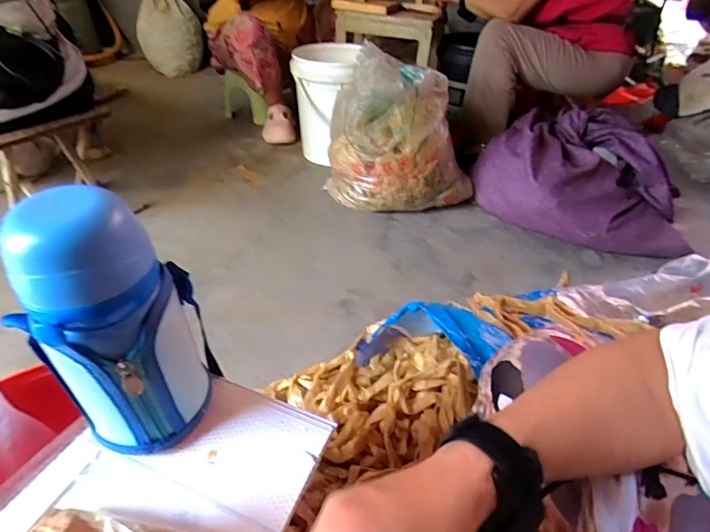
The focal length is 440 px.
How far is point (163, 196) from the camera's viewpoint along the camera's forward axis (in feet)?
4.451

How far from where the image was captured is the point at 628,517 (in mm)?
328

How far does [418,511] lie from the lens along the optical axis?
22.7cm

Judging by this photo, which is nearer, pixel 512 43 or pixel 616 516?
pixel 616 516

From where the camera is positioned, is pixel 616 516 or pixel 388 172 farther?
pixel 388 172

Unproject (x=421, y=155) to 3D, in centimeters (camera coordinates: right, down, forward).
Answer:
(18.9, -31.3, 123.2)

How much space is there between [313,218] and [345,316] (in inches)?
14.59

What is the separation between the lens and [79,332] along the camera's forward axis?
0.879 ft

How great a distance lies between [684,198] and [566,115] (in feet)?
1.828

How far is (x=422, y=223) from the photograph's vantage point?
51.30 inches

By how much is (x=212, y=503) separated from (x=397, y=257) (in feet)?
2.954

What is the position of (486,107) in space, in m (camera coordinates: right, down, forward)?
(0.475, -0.573, 1.579)

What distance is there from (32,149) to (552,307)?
1.581m

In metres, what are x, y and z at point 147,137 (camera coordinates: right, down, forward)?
(-0.871, -0.542, 1.834)

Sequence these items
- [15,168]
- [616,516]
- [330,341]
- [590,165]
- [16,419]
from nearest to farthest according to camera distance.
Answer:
[616,516] < [16,419] < [330,341] < [15,168] < [590,165]

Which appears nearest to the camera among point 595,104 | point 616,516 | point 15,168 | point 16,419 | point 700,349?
point 700,349

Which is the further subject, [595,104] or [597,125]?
[595,104]

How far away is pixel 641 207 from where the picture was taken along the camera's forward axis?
4.081 ft

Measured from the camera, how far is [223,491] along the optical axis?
328mm

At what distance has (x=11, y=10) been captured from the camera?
0.909 meters

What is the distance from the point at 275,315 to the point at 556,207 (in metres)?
0.808

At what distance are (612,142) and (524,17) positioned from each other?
47.4 centimetres

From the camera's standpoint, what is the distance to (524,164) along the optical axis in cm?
119.0
